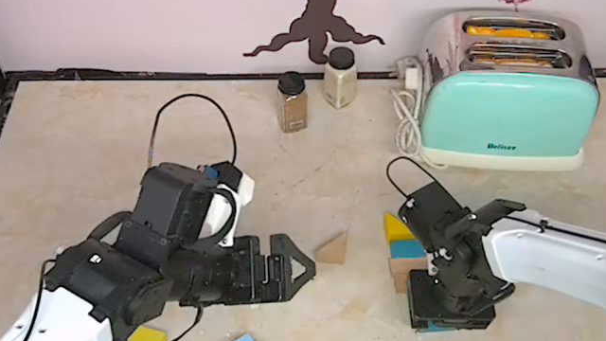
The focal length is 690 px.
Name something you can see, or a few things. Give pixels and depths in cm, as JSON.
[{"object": "brown spice jar", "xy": [294, 107], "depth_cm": 112.8}, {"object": "mint green toaster", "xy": [504, 91], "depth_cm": 99.2}, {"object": "white toaster power cord", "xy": [410, 73], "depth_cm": 109.2}, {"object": "pale spice jar", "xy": [340, 77], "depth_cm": 113.6}]
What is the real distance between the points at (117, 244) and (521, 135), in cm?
67.9
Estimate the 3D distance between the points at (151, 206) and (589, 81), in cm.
70.1
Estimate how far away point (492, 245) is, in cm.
67.0
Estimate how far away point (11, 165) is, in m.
1.133
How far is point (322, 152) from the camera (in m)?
1.137
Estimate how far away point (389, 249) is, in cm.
101.5
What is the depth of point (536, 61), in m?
1.021
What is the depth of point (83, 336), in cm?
50.9
